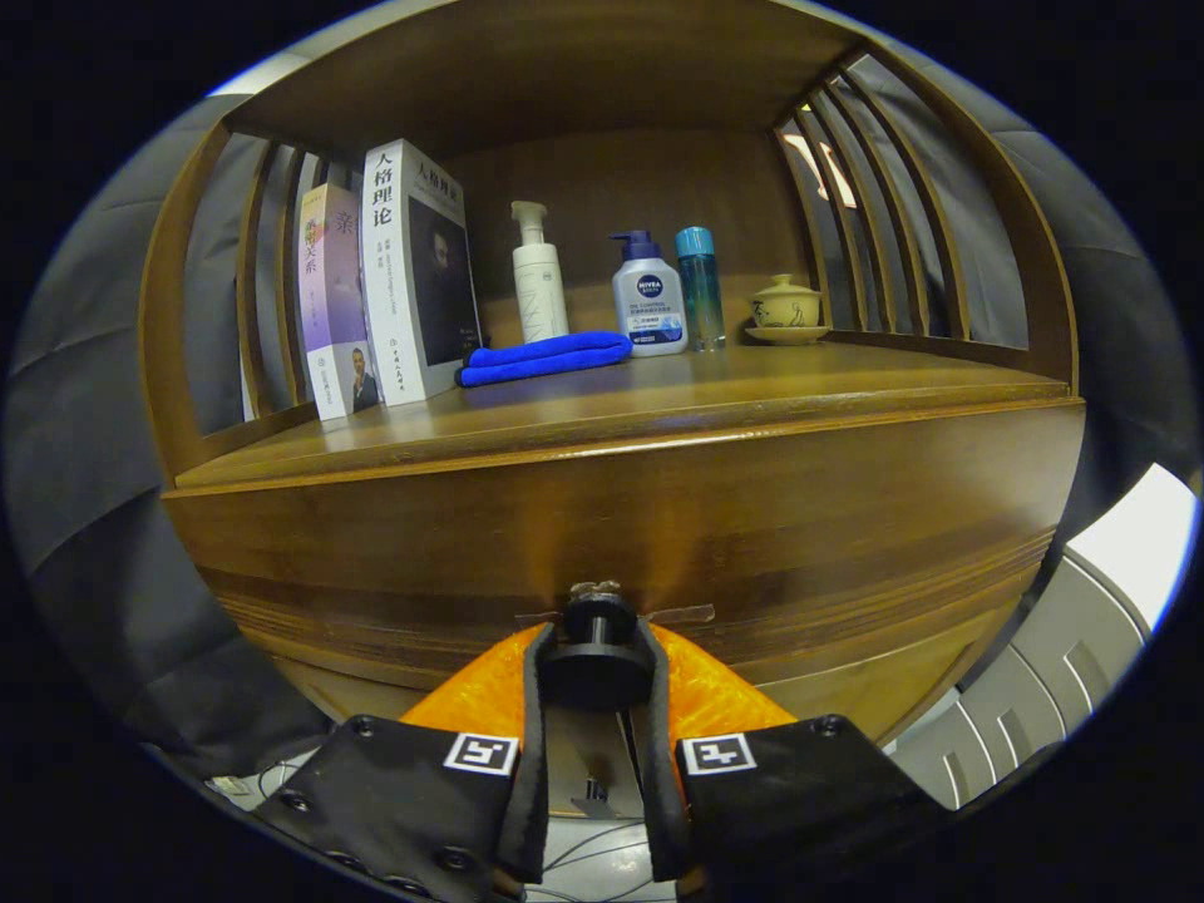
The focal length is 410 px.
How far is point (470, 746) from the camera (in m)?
0.062
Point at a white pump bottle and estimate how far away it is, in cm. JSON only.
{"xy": [536, 272], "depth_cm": 33.0}
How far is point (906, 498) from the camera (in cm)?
12.2
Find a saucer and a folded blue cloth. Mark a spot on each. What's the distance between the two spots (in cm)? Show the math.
Saucer: at (788, 335), depth ≈ 34.9 cm
Folded blue cloth: at (544, 358), depth ≈ 30.6 cm
Offset across the image ≈ 22.8 cm
Depth offset = 34.9 - 30.6 = 4.3 cm
Straight-line distance = √(offset across the image² + depth offset²) = √(22.8² + 4.3²) = 23.2 cm
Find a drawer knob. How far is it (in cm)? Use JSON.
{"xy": [596, 654], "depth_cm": 10.8}
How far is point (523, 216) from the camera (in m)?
0.313
